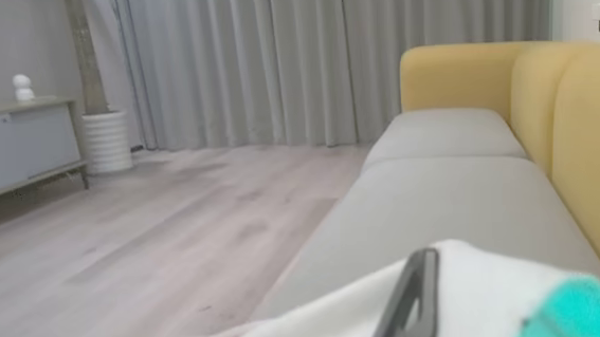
Query: Depth of the point at (249, 171) from the viewer? Reply in plain English.
Result: I'd estimate 3.30 m.
Query: depth from camera for the point at (155, 161)
Reply in plain English.
Result: Roughly 3.90 m.
Query: Of the two, the point at (556, 97) and the point at (264, 149), which one is farther back? Reply in plain English.
Result: The point at (264, 149) is deeper.
